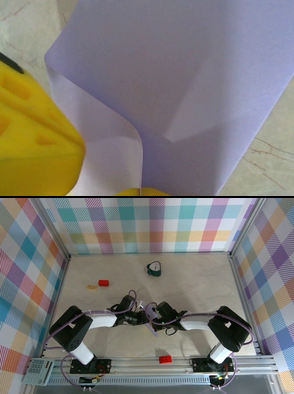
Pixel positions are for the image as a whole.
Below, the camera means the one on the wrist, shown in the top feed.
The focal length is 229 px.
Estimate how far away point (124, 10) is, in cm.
9.7
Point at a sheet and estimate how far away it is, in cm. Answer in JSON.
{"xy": [186, 62], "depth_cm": 8.6}
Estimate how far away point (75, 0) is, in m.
0.110
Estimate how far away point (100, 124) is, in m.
0.102
